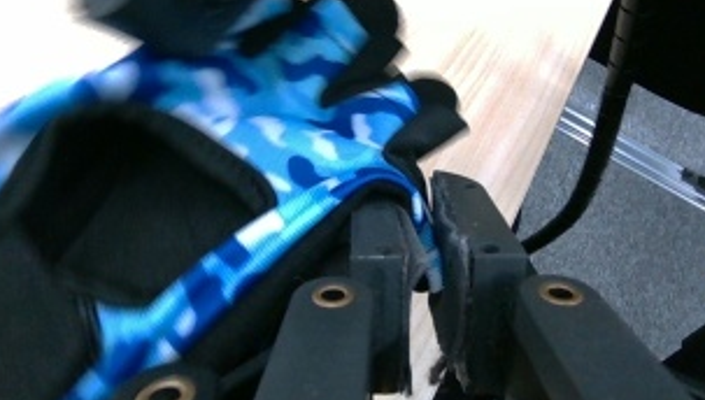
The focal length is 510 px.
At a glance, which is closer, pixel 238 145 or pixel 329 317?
pixel 329 317

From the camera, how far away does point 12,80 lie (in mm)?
169

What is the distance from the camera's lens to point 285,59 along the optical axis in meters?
0.11

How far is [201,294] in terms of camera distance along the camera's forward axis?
0.08 meters

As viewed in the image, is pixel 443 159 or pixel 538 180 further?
pixel 538 180

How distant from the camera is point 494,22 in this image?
0.804 ft

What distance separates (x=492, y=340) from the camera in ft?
0.24

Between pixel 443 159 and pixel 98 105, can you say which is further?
pixel 443 159

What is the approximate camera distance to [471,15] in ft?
0.80

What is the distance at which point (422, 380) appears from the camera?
0.15 metres

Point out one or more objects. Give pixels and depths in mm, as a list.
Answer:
- glove (231, 156): 93 mm

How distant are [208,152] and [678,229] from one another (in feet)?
4.52

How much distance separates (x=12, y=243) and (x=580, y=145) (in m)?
1.36

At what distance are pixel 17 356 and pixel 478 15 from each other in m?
0.23

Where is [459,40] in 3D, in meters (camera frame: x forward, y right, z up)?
(0.231, 0.050, 0.074)

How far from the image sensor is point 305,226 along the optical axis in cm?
8.2

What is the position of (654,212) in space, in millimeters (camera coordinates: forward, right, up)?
(1210, 747, -32)

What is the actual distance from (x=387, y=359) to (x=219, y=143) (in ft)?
0.16
